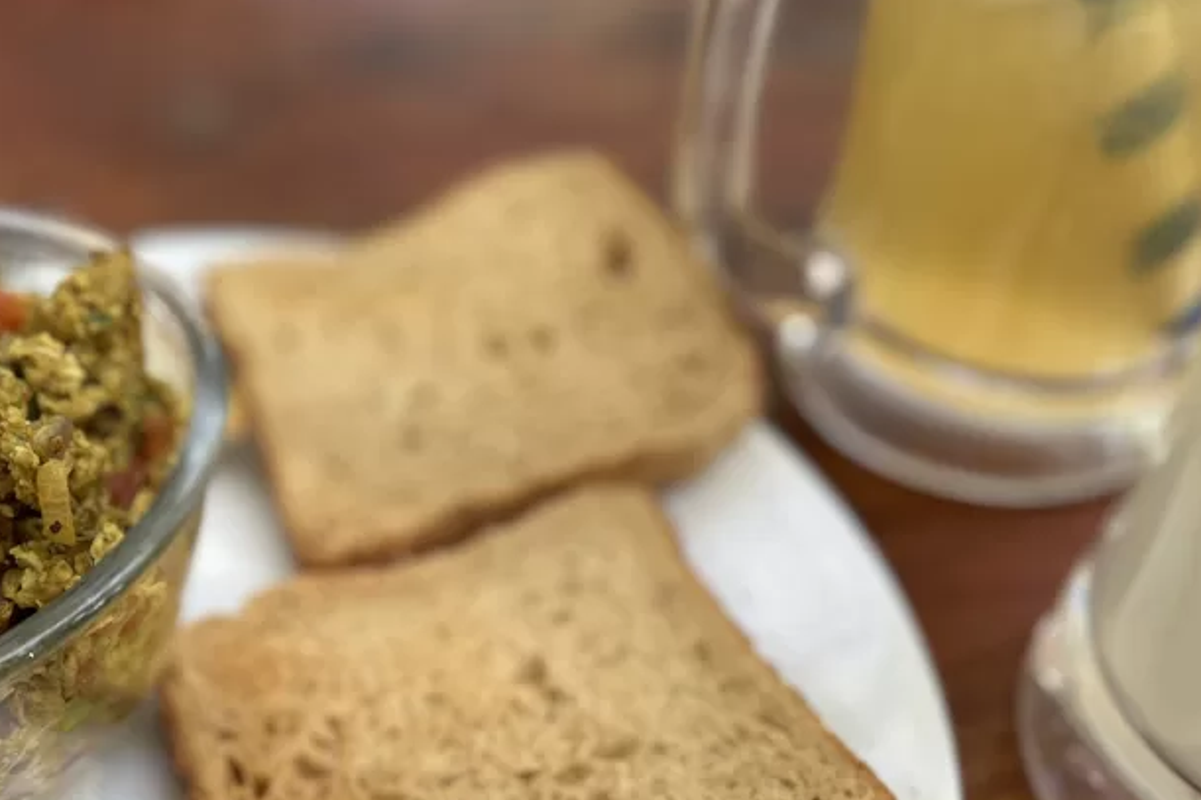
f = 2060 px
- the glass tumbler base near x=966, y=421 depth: 0.399 m
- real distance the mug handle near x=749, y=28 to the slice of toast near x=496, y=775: 0.149 m
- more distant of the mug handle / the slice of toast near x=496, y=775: The mug handle
